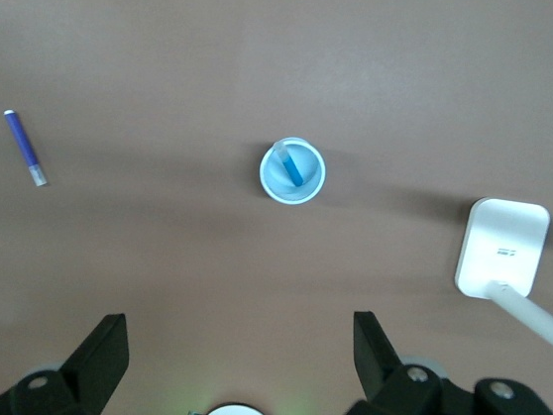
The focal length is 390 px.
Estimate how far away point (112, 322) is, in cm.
13.8
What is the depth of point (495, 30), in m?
0.568
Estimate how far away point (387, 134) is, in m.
0.604
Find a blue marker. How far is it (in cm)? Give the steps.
Pixel: (11, 117)
Endpoints: (8, 110), (42, 184)
Apparent span = √((42 - 8)² + (184 - 110)²) = 81 px
Physical span ≈ 13.1 cm
Depth = focal length · physical span / apparent span = 390 · 13.1 / 81 = 63.1 cm
